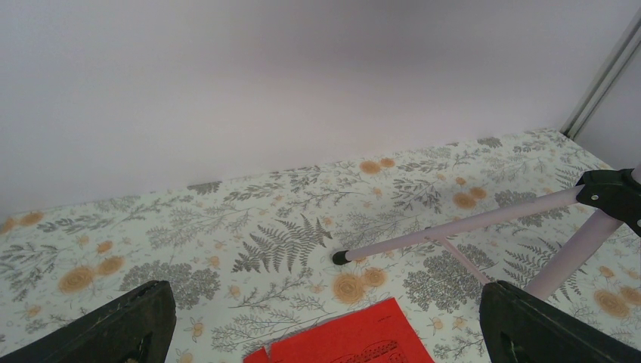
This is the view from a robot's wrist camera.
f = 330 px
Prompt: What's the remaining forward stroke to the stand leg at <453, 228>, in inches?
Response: Around 8.8 in.

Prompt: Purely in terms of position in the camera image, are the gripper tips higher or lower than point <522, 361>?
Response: Higher.

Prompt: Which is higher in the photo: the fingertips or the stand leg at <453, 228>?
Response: The stand leg at <453, 228>.

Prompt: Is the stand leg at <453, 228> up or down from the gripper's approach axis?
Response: Down.

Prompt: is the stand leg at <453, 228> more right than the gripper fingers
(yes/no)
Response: Yes.

